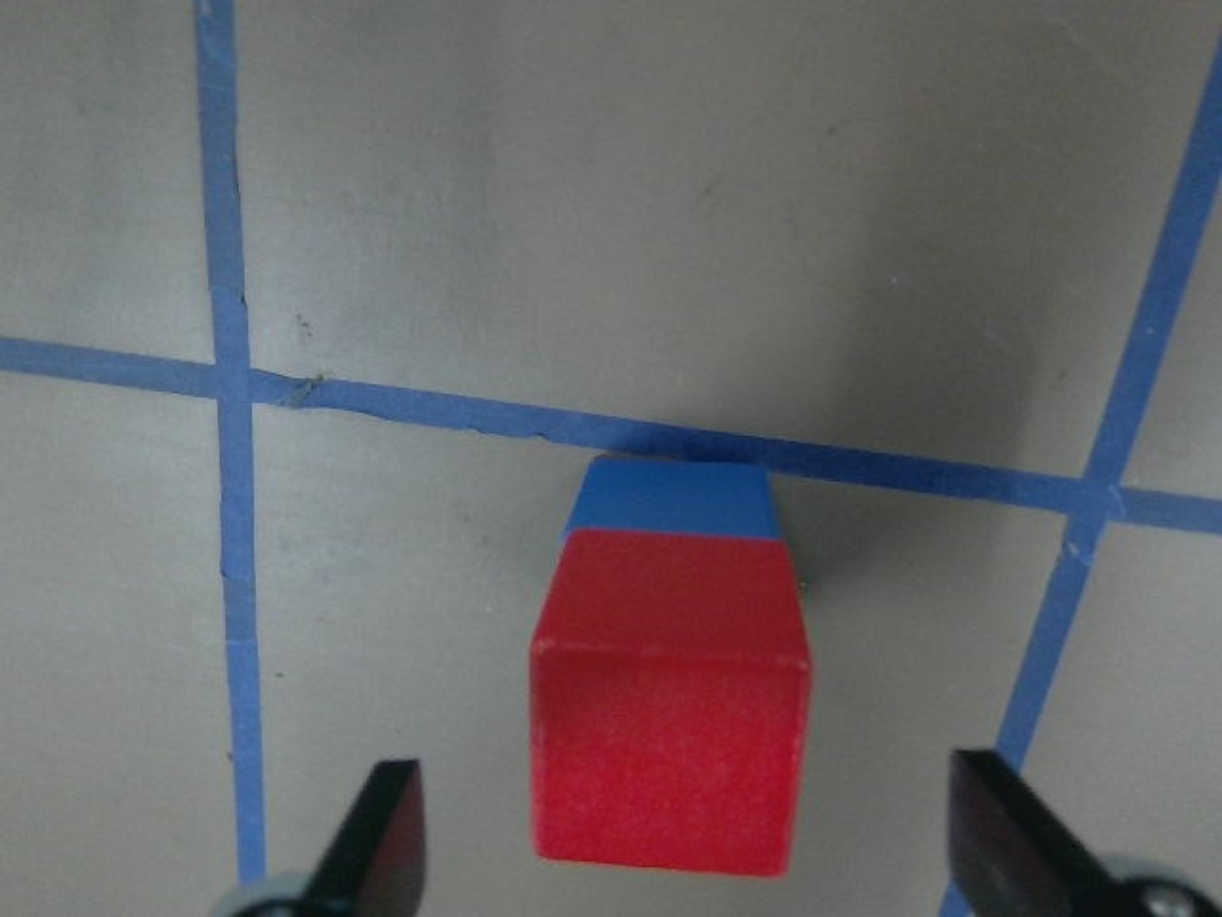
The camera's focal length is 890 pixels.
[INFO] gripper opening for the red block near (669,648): 1.9 inches.
